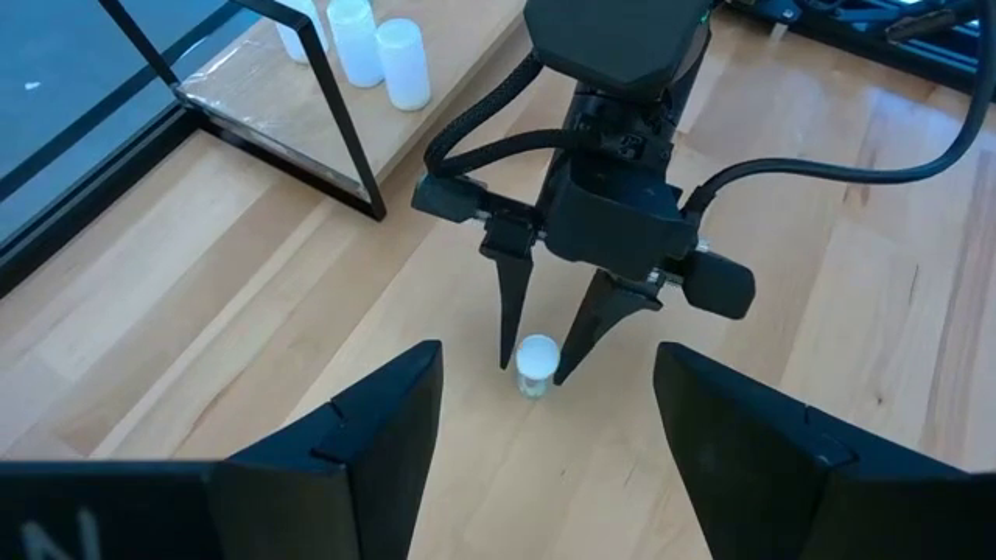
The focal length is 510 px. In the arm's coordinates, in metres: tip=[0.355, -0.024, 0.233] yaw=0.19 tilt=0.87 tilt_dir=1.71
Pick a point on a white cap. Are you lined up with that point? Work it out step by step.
White cap: pixel (537, 357)
Going straight down, the gripper lands at: (496, 504)
Gap right in the image ≈ 0.021 m
Gap up in the image ≈ 0.073 m
Image right, in the arm's axes = (cos(yaw), sin(yaw)) = (cos(0.19), sin(0.19)) = (0.982, 0.189)
Image up, in the arm's axes = (-sin(yaw), cos(yaw)) = (-0.189, 0.982)
Move = gap right × image right + gap up × image up = 0.021 × (0.982, 0.189) + 0.073 × (-0.189, 0.982) = (0.007, 0.076) m
Target = tip + move = (0.355, -0.024) + (0.007, 0.076) = (0.362, 0.052) m
Distance to move = √(0.007² + 0.076²) = 0.076 m
Lined up (within 0.02 m)? 0.076 ≥ 0.02, so no
